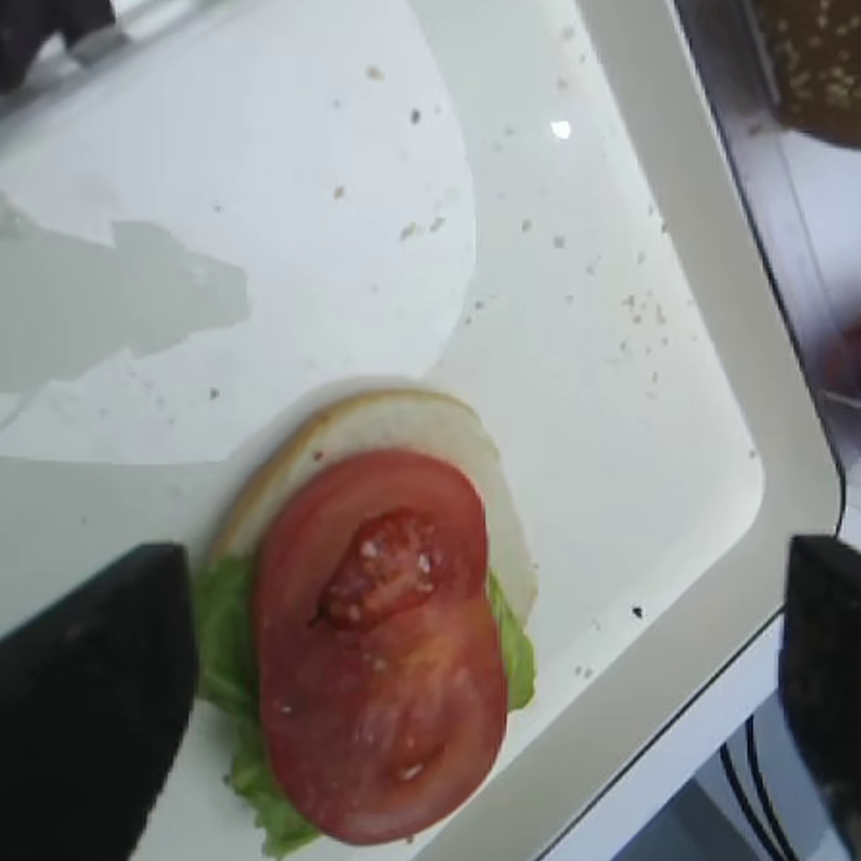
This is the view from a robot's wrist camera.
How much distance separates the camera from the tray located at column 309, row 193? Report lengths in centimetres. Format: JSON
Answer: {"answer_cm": 21.6}
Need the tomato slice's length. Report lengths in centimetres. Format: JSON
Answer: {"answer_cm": 9.1}
